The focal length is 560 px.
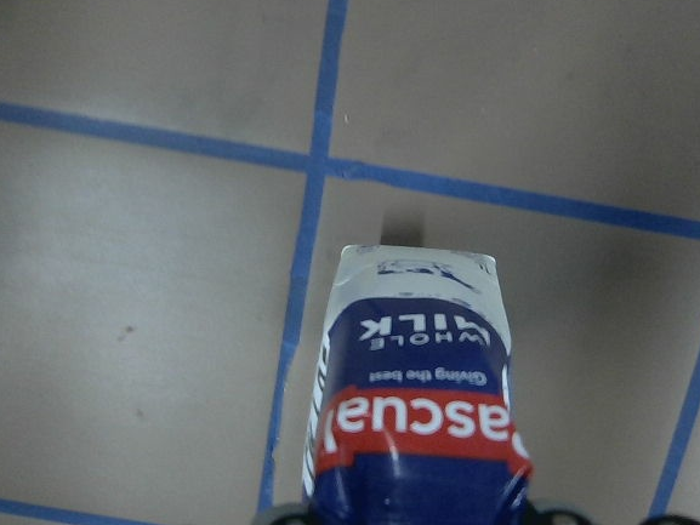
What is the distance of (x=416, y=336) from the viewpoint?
0.156 m

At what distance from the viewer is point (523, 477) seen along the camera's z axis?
131 mm

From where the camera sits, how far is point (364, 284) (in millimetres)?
192

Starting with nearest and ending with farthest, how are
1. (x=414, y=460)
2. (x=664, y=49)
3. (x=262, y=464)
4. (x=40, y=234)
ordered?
(x=414, y=460), (x=664, y=49), (x=40, y=234), (x=262, y=464)

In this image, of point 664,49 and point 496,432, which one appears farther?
point 664,49

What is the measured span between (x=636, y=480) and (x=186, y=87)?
0.345m

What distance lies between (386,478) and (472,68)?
23.4cm

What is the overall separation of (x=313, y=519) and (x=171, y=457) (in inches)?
10.01

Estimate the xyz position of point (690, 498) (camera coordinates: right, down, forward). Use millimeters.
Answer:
(209, 145, 337)

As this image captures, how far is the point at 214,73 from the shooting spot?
29.8 cm

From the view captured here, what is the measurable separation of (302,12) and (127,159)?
0.397 ft

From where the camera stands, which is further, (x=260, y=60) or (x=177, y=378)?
(x=177, y=378)

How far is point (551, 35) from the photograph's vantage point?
11.37 inches

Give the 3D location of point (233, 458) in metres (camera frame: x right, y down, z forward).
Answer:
(-0.071, 0.119, 0.342)

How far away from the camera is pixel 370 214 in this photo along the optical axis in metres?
0.310

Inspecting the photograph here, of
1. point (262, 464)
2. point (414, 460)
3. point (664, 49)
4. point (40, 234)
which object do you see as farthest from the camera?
point (262, 464)

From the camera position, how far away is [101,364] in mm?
333

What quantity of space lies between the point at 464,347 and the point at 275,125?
192mm

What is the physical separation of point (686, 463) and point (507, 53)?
263mm

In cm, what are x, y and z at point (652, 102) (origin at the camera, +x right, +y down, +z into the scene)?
(15.8, -8.4, 29.3)

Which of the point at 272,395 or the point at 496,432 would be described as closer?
the point at 496,432

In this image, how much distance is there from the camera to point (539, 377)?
1.066 feet

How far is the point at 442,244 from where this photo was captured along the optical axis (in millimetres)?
312
